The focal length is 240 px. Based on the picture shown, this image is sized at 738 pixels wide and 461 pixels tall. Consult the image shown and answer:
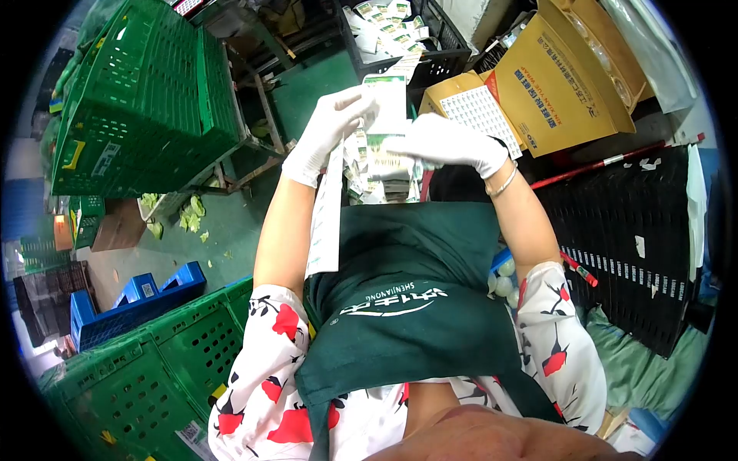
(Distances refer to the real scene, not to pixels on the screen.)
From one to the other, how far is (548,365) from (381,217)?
1.382ft

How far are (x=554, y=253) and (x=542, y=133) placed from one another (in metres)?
0.50

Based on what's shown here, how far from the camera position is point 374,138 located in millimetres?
306

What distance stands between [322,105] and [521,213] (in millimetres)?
307

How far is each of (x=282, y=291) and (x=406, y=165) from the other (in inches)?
9.92

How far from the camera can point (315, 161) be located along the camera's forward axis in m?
0.31

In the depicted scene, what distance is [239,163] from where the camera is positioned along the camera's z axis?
3.868 ft

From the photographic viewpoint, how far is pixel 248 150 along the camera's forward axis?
1157 millimetres

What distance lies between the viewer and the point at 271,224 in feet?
1.06

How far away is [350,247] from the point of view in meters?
0.51

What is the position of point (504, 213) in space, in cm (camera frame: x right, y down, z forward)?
(20.0, -2.2, 29.7)

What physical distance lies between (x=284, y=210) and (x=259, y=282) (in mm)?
118

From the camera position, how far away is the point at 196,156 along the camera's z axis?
0.59 metres

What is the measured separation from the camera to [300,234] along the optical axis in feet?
1.10

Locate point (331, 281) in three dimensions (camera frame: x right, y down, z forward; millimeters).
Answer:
(-73, 118, 521)

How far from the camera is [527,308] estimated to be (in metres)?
0.25

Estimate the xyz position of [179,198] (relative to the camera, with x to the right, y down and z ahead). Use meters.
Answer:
(-1.182, -0.195, 1.164)

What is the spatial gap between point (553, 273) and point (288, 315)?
1.219ft
